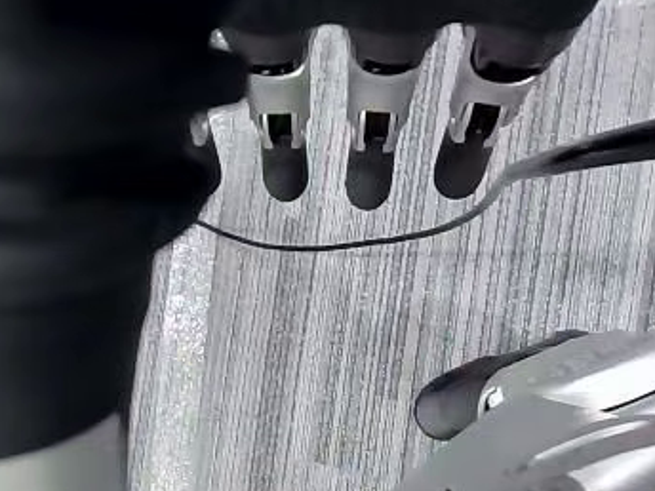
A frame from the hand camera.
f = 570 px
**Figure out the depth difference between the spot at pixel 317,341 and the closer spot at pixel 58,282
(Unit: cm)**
54.7

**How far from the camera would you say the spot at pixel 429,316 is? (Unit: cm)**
58.2

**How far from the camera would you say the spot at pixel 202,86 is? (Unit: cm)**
6.7

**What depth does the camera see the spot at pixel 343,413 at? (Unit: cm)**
59.1

